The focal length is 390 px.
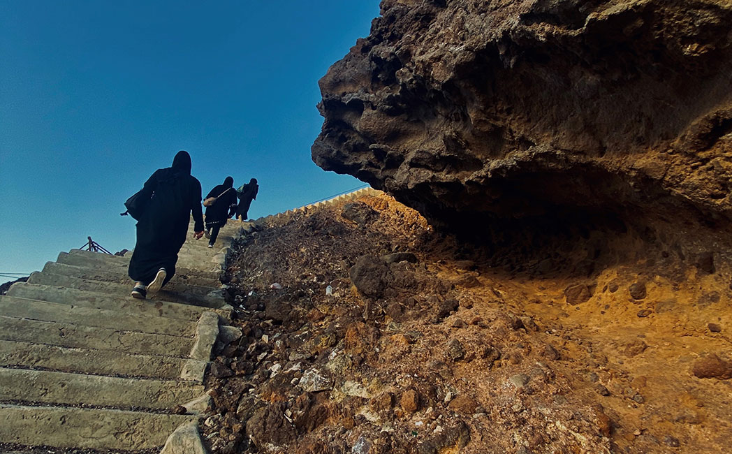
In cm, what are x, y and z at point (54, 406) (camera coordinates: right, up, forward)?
(-254, -147, 322)

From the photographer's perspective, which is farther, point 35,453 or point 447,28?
point 447,28

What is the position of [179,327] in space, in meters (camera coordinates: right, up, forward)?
(-2.20, -1.18, 4.64)

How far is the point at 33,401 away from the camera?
3270mm

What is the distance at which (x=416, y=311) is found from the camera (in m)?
4.37

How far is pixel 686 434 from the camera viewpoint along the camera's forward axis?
2.42m

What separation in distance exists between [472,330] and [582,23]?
2691 mm

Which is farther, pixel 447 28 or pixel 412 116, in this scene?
pixel 412 116

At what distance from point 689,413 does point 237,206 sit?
9383mm

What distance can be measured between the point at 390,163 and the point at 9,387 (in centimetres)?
492

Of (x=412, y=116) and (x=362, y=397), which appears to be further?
(x=412, y=116)

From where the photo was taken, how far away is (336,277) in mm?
5887

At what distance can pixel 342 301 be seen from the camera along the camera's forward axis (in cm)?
506

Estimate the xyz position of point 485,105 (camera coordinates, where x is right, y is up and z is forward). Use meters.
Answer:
(1.21, 1.24, 4.02)

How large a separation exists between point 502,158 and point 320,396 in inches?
116

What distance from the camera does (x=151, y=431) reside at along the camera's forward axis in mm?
3152

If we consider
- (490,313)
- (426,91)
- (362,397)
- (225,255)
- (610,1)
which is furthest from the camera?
(225,255)

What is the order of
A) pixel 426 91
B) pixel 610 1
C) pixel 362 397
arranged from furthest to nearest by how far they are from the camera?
1. pixel 426 91
2. pixel 362 397
3. pixel 610 1

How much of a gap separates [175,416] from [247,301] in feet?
7.79

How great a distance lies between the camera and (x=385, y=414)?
119 inches

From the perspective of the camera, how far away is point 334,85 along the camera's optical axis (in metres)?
6.86

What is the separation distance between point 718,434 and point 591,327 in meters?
1.44

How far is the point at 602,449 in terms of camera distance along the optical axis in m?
2.41
